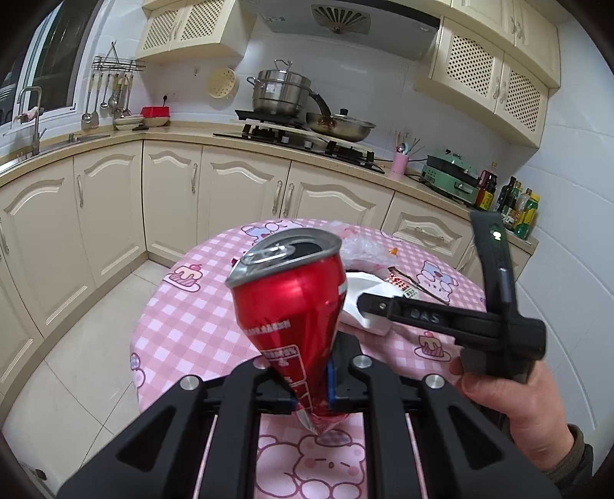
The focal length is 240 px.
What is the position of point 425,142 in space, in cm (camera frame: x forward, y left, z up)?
(115.4, -68.3, 67.3)

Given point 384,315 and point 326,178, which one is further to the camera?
point 326,178

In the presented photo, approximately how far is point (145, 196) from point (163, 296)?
114.2 centimetres

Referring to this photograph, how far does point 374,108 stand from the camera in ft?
3.686

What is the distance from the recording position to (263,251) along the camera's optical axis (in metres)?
0.079

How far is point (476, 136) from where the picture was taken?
1050 millimetres

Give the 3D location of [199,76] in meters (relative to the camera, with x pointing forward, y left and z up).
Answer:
(1.150, 0.762, 1.248)

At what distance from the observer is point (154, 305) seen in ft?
0.653

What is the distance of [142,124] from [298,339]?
5.855 ft

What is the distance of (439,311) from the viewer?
0.460ft

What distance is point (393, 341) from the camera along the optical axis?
0.242m

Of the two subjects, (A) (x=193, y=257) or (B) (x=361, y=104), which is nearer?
(A) (x=193, y=257)

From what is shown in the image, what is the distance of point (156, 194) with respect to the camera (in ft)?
3.274

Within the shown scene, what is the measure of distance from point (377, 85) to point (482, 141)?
747 millimetres

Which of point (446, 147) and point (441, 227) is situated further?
point (446, 147)

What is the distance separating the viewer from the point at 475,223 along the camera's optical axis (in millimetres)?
149

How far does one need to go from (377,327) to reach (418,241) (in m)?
0.783

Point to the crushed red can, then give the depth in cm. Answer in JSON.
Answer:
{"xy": [292, 299], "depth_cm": 6.8}
